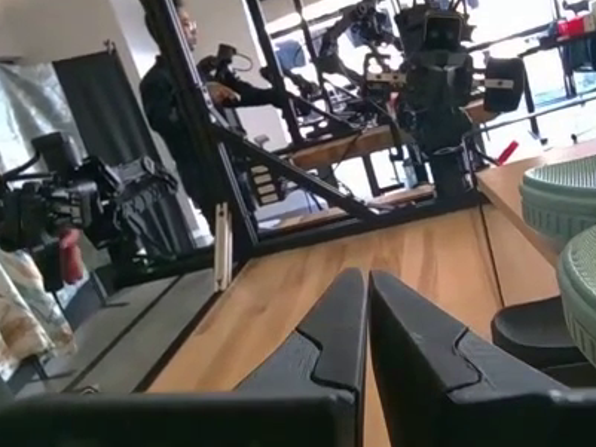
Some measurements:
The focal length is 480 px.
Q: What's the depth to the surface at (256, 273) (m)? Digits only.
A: 0.78
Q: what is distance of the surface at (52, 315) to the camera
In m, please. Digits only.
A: 2.81
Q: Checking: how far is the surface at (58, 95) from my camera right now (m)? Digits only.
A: 3.45
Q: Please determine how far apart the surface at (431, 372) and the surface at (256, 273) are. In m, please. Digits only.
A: 0.72
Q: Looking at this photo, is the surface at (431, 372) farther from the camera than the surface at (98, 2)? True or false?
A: False
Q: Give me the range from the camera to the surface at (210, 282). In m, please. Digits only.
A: 0.80
